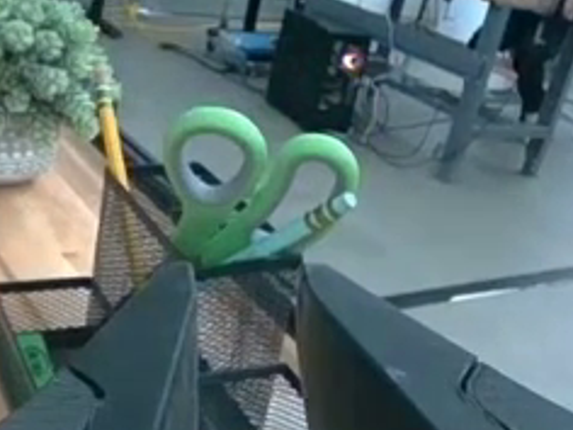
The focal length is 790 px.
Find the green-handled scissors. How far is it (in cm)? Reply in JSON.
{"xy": [227, 210], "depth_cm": 32.2}
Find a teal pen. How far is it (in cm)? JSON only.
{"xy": [297, 234], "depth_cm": 32.0}
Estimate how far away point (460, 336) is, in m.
2.177
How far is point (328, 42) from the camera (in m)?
3.432
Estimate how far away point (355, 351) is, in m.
0.082
